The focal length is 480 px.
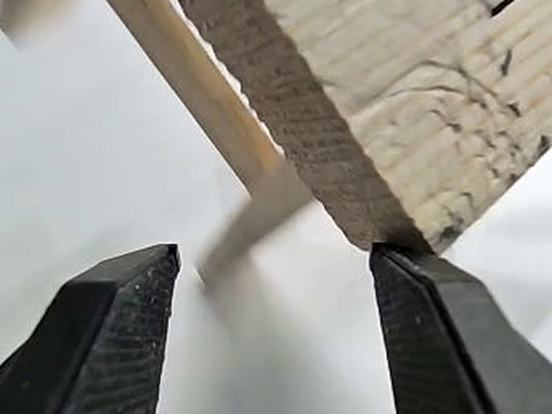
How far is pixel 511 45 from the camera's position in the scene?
95mm

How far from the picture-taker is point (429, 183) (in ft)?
0.29

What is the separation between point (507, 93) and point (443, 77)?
1.5cm

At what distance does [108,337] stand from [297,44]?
0.06 m

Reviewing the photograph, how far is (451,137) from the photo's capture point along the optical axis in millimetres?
90

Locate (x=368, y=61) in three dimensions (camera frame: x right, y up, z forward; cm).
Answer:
(1.6, 2.5, 8.5)

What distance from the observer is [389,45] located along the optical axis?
0.09 metres

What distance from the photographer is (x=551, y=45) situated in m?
0.10

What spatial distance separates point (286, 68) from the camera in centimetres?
8.7

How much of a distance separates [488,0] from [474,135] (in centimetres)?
2.5

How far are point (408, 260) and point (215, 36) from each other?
0.186 feet

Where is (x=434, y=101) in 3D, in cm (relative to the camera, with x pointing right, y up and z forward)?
(2.8, 1.9, 8.9)

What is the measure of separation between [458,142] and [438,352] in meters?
0.04

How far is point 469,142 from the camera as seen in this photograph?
0.09m

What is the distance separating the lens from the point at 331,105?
0.08 meters

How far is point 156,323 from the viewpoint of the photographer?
0.09 m

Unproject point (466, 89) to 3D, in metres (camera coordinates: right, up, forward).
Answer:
(0.035, 0.021, 0.091)
